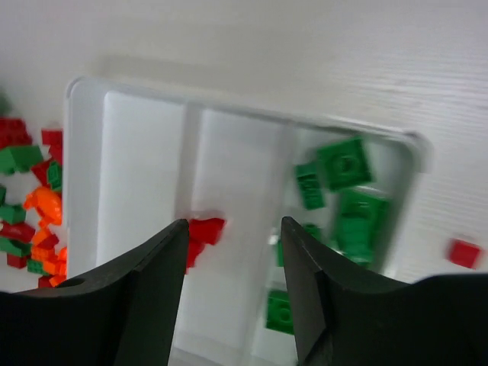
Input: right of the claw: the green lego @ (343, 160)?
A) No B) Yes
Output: B) Yes
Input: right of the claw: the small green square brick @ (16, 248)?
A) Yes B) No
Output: B) No
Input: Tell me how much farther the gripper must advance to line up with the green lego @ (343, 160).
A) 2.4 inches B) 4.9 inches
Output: A) 2.4 inches
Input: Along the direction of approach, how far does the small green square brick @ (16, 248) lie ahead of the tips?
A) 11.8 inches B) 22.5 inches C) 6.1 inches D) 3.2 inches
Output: D) 3.2 inches
